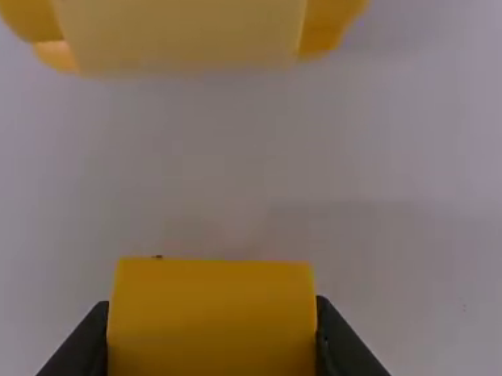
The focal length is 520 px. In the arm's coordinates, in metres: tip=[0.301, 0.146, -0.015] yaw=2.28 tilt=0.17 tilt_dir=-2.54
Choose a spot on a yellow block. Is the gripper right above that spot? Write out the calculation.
Yellow block: at (209, 343)
Where the gripper would land: (209, 329)
Error right in the picture ≈ 0.000 m
Error up in the picture ≈ 0.008 m, ignoring height (the point only appears below the landing spot because of the viewpoint)
Picture right, in the arm's axes = (cos(yaw), sin(yaw)) = (cos(2.28), sin(2.28)) = (-0.651, 0.759)
Picture up, in the arm's axes = (-sin(yaw), cos(yaw)) = (-0.759, -0.651)
Move = error right * picture right + error up * picture up = 0.000 * (-0.651, 0.759) + 0.008 * (-0.759, -0.651) = (-0.006, -0.005) m
Goal = tip + move = (0.301, 0.146) + (-0.006, -0.005) = (0.295, 0.141) m
Distance to move = sqrt((-0.006)^2 + (-0.005)^2) = 0.008 m
Lined up (within 0.02 m)? 0.008 < 0.02, so yes
